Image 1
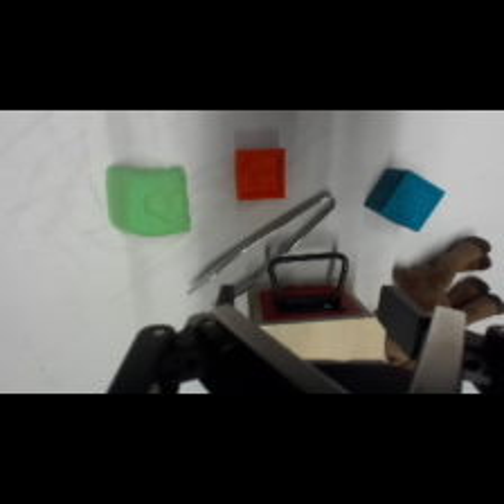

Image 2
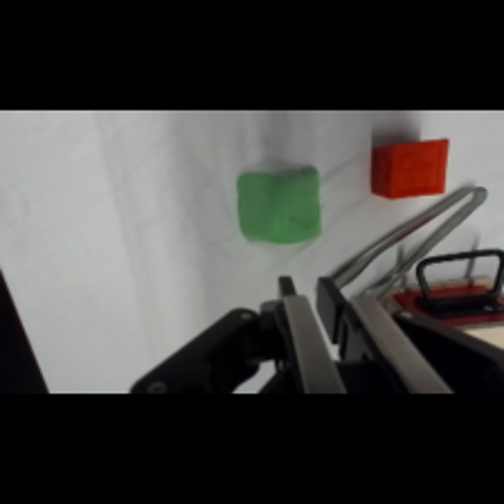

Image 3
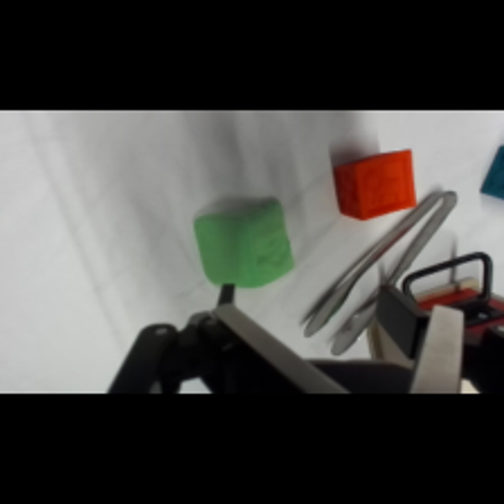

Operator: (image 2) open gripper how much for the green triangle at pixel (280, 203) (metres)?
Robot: 0.097 metres
